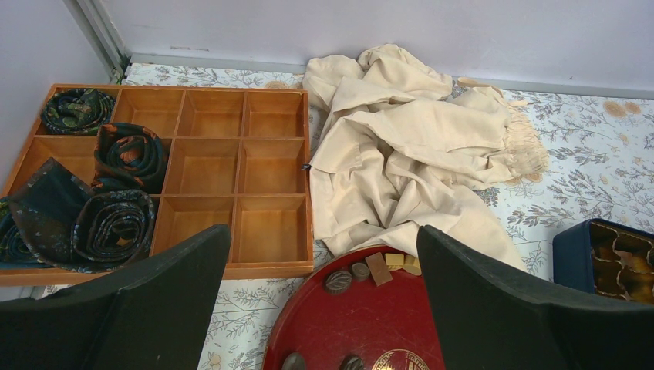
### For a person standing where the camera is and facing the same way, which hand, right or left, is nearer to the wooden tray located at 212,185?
left

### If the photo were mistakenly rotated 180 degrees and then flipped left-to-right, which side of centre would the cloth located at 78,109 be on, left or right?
left

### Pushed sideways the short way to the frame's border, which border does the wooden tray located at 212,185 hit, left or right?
left

